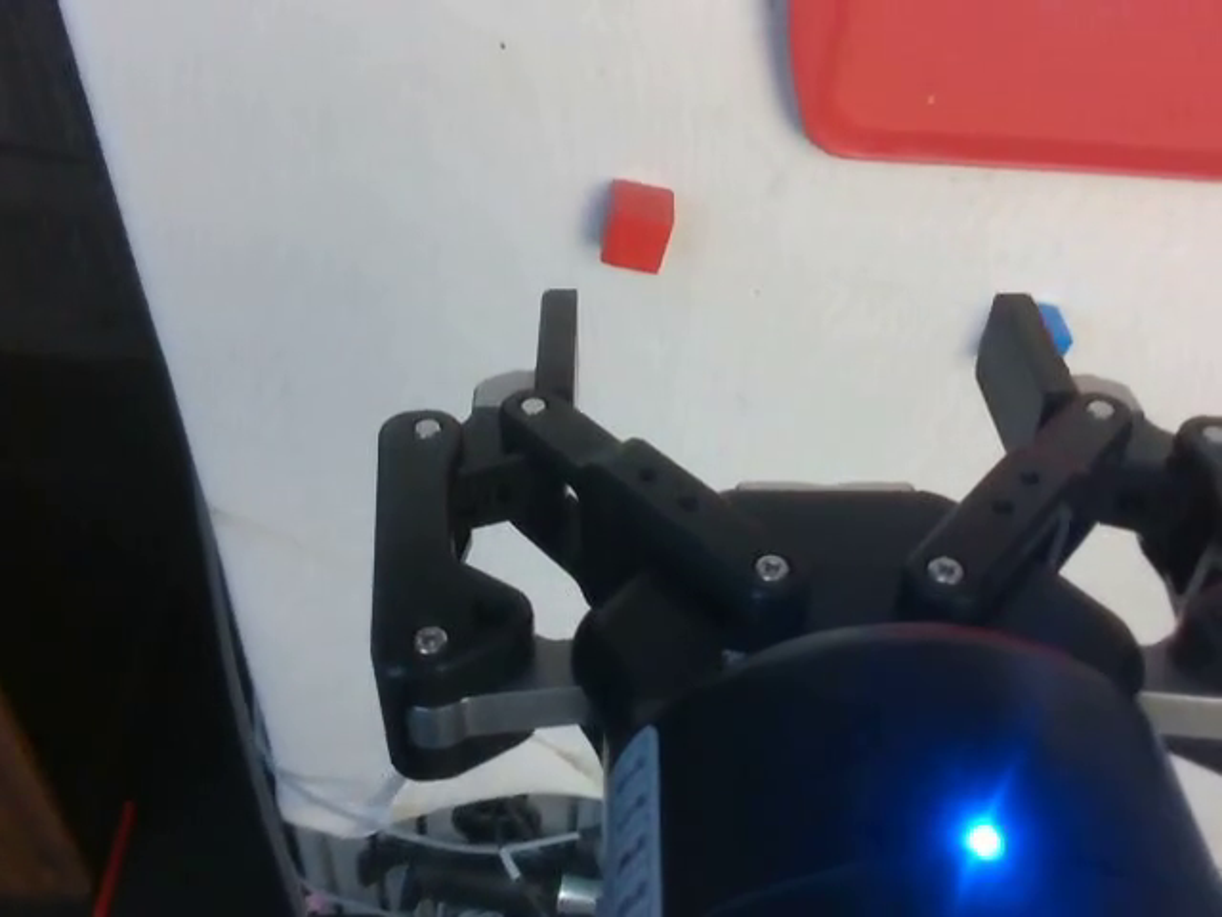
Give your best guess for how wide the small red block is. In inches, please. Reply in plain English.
Just about 1.2 in.
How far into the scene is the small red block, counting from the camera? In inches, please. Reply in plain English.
Estimated at 20.8 in.
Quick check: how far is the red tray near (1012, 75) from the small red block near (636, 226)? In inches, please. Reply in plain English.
I'd say 6.8 in.
